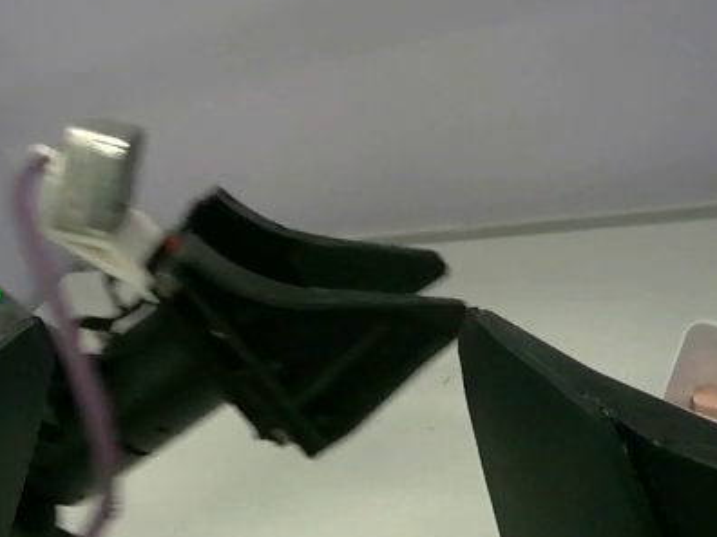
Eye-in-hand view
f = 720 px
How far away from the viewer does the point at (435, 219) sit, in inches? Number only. 33.1
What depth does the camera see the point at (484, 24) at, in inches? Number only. 26.1
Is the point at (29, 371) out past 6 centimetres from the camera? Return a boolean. true
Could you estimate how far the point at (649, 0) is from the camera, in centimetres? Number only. 61.2
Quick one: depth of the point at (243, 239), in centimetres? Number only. 33.3
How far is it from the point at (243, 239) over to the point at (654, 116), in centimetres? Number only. 49.6
